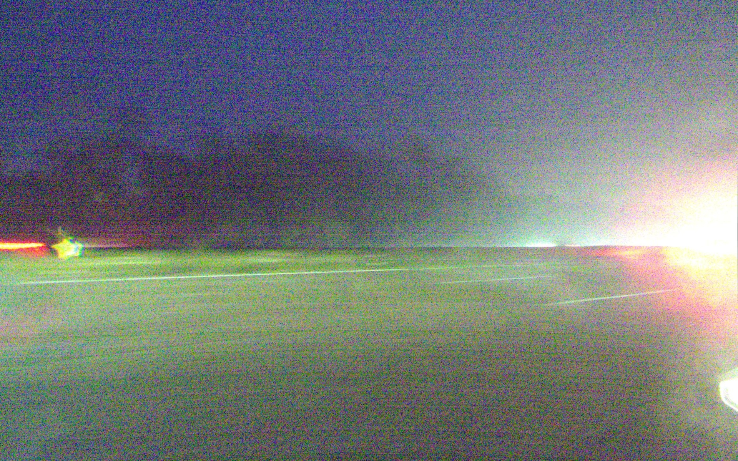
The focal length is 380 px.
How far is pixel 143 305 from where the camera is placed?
7197 mm

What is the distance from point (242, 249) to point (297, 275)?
2782 millimetres

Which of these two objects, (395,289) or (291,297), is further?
(395,289)

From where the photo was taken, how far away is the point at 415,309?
7.41 meters

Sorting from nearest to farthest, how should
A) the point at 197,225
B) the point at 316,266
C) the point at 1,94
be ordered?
the point at 1,94, the point at 316,266, the point at 197,225

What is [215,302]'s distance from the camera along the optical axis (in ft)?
24.8

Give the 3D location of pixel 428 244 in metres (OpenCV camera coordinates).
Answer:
(3.20, 0.63, 21.59)

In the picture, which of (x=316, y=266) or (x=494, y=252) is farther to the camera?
(x=494, y=252)

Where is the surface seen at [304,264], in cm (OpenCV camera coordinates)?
(-259, 113, 1450)

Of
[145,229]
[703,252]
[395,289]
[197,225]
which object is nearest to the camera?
[395,289]

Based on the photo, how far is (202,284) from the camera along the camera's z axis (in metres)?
9.81

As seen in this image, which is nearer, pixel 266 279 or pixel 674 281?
pixel 266 279

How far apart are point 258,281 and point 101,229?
3079 cm

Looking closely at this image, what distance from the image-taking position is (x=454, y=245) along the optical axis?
18686 mm

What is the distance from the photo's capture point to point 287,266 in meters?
14.0

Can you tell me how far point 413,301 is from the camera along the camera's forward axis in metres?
8.17

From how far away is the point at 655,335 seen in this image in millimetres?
5803

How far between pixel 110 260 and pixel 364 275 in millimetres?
7773

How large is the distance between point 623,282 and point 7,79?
14.4 meters

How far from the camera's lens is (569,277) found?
1361cm

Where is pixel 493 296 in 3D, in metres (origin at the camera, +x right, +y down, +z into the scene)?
(2.91, 1.44, 9.06)

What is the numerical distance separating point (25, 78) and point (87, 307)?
733cm

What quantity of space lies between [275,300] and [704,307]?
30.3 feet
